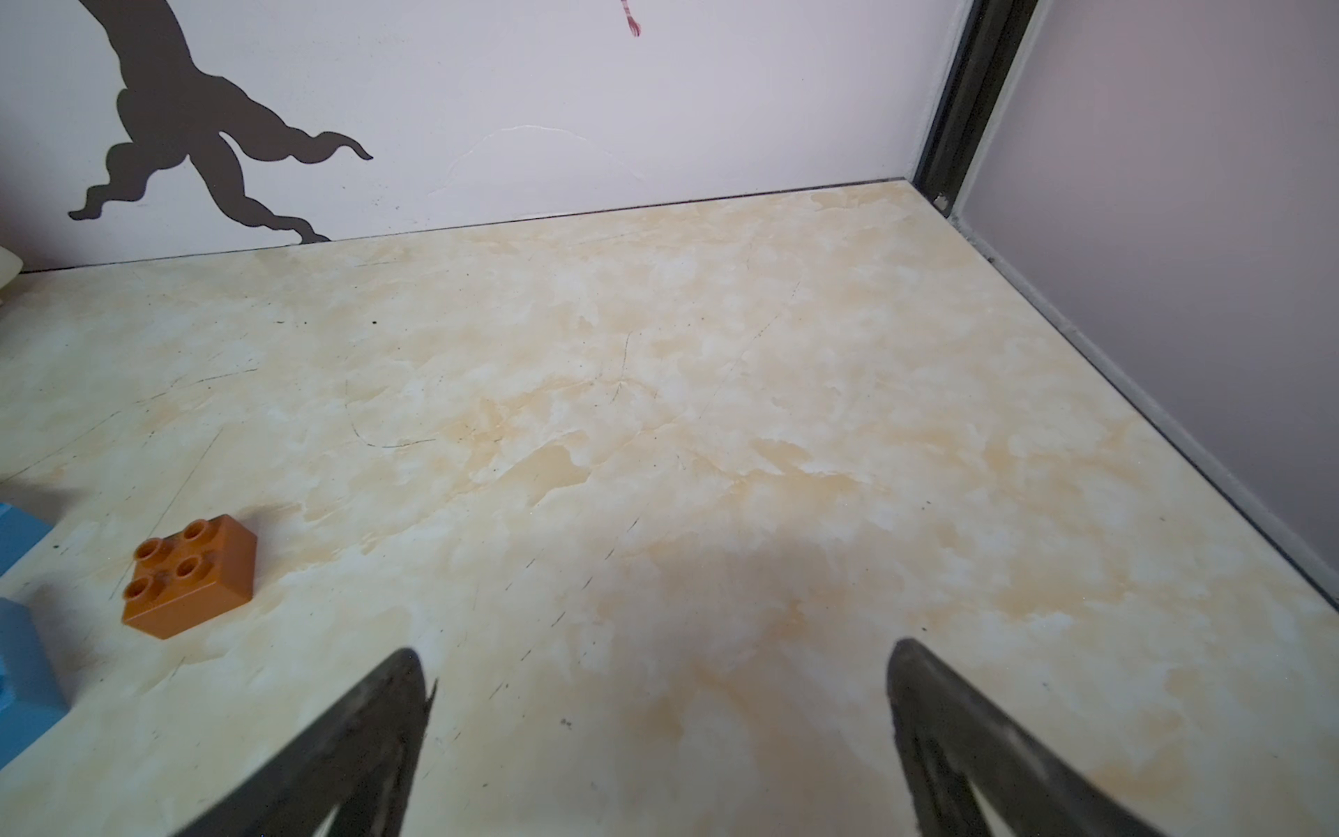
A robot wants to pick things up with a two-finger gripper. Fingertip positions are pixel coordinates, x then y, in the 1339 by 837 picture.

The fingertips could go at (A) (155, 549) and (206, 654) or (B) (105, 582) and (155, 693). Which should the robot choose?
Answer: A

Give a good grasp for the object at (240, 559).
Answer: [[114, 631], [280, 559]]

